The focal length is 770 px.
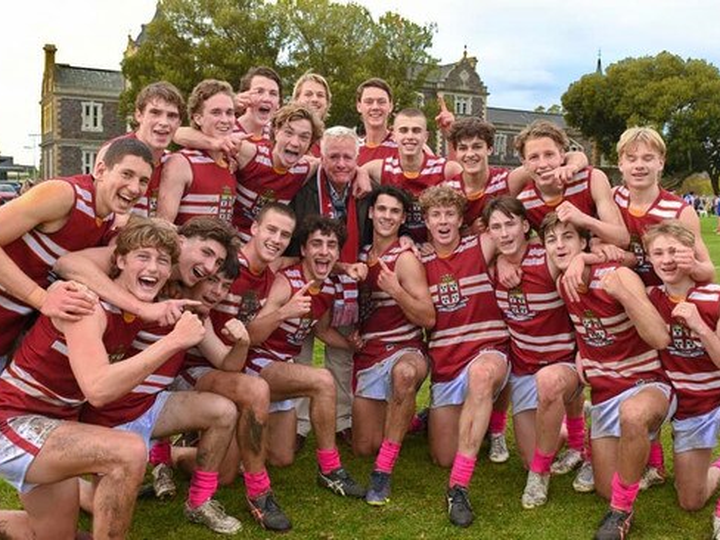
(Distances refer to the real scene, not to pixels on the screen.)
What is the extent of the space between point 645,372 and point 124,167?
356cm

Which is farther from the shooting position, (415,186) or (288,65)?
(288,65)

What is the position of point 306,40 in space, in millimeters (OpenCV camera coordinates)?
(-3052, -13003, 43450)

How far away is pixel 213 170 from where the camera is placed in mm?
5919

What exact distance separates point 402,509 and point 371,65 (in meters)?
39.7

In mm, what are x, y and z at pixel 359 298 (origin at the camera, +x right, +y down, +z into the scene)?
(-6, 239, 6356)

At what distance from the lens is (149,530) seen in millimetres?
4735

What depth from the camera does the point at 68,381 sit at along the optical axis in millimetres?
4100

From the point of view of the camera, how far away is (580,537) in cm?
472

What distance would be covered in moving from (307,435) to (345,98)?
117 ft

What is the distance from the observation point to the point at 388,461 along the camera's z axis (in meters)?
5.38

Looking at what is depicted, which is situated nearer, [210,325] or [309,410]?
[210,325]

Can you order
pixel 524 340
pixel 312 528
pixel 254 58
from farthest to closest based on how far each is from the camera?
pixel 254 58
pixel 524 340
pixel 312 528

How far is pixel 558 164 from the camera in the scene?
18.9ft

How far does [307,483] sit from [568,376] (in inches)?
79.7

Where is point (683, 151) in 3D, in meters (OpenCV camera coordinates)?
(23.34, -8.56, 55.13)

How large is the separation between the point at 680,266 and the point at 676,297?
259mm

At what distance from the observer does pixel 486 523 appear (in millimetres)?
4915

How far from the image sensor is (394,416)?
5.58m

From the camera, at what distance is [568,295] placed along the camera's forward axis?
5.22 m

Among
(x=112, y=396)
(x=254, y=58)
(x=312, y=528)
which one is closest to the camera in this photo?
(x=112, y=396)

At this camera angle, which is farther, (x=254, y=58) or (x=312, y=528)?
(x=254, y=58)

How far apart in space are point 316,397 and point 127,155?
2206 mm
